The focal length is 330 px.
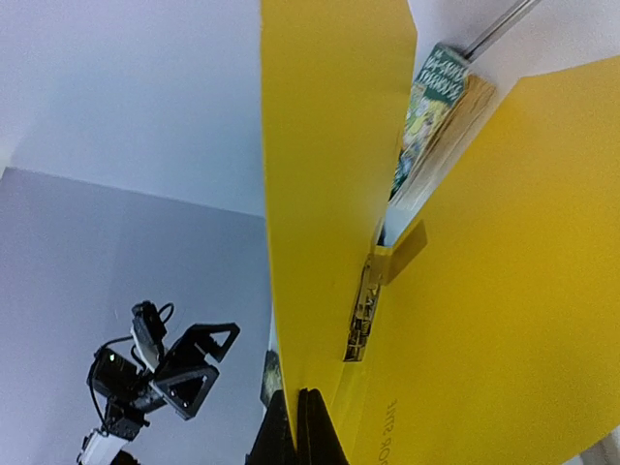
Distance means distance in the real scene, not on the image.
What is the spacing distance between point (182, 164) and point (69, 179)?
0.452 m

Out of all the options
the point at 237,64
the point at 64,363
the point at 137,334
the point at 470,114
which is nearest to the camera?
the point at 470,114

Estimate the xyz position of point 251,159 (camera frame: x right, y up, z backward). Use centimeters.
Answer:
(-11.3, 16.3, -71.7)

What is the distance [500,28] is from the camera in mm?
298

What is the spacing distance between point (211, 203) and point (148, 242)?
22.3cm

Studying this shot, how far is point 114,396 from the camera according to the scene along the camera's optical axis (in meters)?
0.397

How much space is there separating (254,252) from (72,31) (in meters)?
0.790

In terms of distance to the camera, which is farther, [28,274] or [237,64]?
[28,274]

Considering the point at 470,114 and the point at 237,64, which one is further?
the point at 237,64

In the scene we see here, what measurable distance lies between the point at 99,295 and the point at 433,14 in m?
0.990

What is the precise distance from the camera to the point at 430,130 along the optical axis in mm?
359

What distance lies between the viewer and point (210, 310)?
3.039ft

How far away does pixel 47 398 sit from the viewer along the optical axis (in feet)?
2.194

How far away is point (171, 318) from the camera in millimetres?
877

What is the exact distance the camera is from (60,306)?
2.496ft

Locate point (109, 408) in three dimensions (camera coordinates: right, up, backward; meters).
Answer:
(-0.297, -0.269, -0.406)

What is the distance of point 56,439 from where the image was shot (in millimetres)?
639

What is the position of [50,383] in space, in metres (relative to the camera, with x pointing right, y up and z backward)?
(-0.708, -0.421, -0.686)

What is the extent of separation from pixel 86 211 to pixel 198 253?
375 mm

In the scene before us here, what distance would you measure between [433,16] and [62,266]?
3.413 feet

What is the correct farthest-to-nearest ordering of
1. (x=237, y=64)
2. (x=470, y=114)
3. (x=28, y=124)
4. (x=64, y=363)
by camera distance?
(x=64, y=363)
(x=28, y=124)
(x=237, y=64)
(x=470, y=114)

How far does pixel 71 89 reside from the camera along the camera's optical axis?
46.9 centimetres

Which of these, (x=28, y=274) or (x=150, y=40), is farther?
(x=28, y=274)
